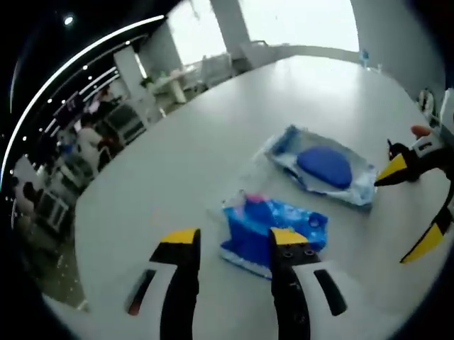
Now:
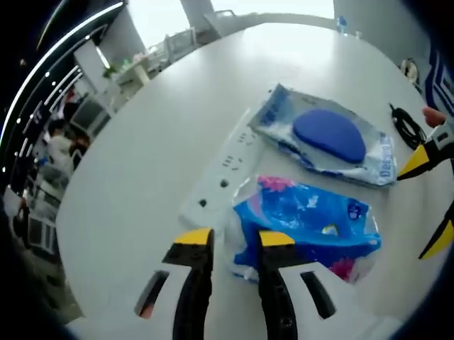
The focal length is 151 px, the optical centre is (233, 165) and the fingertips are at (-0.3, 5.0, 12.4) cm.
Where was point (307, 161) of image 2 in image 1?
[301, 183]
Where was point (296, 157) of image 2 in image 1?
[294, 179]
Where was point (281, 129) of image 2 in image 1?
[288, 159]
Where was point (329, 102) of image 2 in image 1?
[329, 140]
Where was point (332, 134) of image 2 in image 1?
[326, 165]
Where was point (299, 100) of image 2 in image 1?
[305, 138]
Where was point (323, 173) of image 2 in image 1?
[313, 193]
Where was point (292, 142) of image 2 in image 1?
[293, 169]
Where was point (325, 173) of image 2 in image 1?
[315, 193]
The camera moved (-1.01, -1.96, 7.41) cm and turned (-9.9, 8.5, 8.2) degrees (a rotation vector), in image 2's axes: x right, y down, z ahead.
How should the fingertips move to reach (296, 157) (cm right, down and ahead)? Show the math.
Match in image 1: (294, 179)
Lens distortion: small
Corrected for the turn = (294, 179) rotated by (9.9, -8.5, -8.2) degrees = (269, 146)
Shift in x = 269 - 296 = -27 px
Pixels from centre = 269 - 233 = 36 px
Depth = (focal length × move right - pixels from centre × move ahead) / shift = (151 × (-1.01) - 36 × 7.41) / (-27) = (-152.51 - 266.76) / (-27) = -419.27 / (-27) = 15.5 cm
Right of the camera ≈ 7.0 cm
Down from the camera ≈ -0.9 cm
From the fingertips = (right, down, depth) - fingertips = (7.0, -0.9, 15.5) - (-0.3, 5.0, 12.4) = (7.3, -5.9, 3.1) cm
Would closing now pinch that exact spot? no
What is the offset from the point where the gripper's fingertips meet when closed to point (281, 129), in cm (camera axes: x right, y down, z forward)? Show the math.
Match in image 1: (288, 159)
Lens distortion: small
Corrected for the turn = (288, 159) rotated by (9.9, -8.5, -8.2) degrees = (262, 127)
Shift in x = 262 - 281 = -19 px
Pixels from centre = 262 - 233 = 29 px
Depth = (focal length × move right - pixels from centre × move ahead) / shift = (151 × (-1.01) - 29 × 7.41) / (-19) = (-152.51 - 214.89) / (-19) = -367.4 / (-19) = 19.3 cm
Right of the camera ≈ 6.6 cm
Down from the camera ≈ -4.9 cm
From the fingertips = (right, down, depth) - fingertips = (6.6, -4.9, 19.3) - (-0.3, 5.0, 12.4) = (6.9, -9.9, 6.9) cm
Would closing now pinch that exact spot? no
